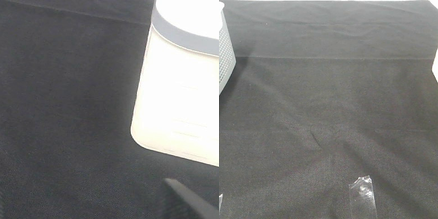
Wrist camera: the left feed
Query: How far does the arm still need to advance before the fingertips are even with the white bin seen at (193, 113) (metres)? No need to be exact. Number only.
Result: 0.21
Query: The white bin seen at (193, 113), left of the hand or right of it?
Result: right
